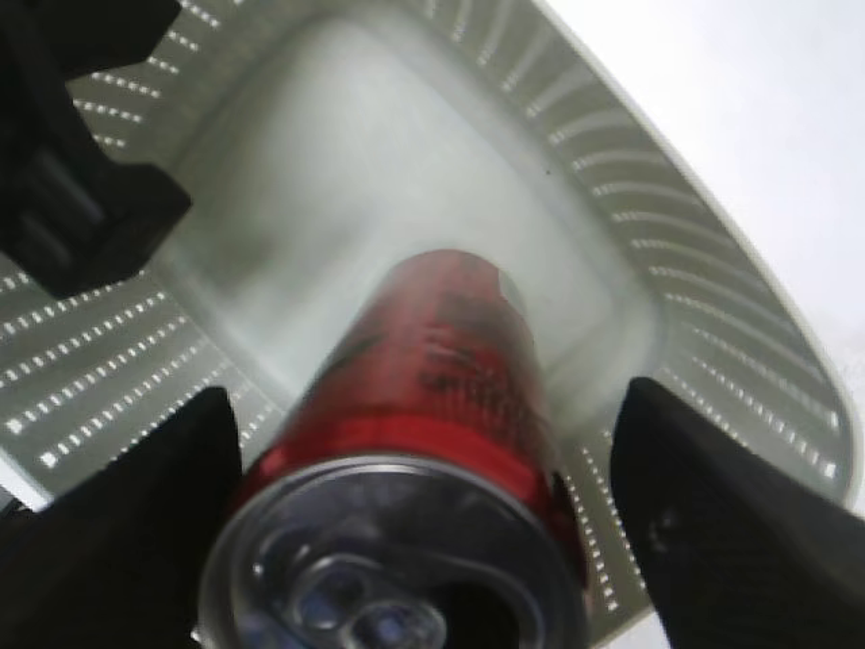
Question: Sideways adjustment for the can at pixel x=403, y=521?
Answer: Left: 0.004 m.

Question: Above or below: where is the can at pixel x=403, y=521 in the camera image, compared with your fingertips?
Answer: Below.

